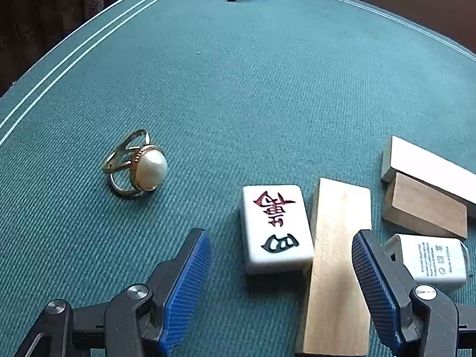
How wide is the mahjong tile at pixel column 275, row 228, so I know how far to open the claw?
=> 1.2 inches
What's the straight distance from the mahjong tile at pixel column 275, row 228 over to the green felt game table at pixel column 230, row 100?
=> 4.4 inches
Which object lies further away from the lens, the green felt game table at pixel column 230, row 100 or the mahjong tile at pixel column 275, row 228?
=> The green felt game table
